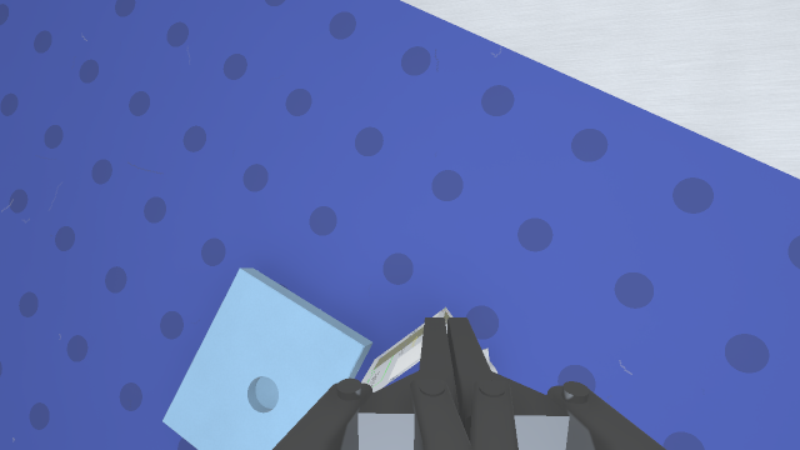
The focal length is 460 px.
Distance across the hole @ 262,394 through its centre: 1.6 centimeters
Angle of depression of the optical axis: 74 deg
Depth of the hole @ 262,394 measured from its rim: 0.7 centimeters
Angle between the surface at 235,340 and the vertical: 90 deg
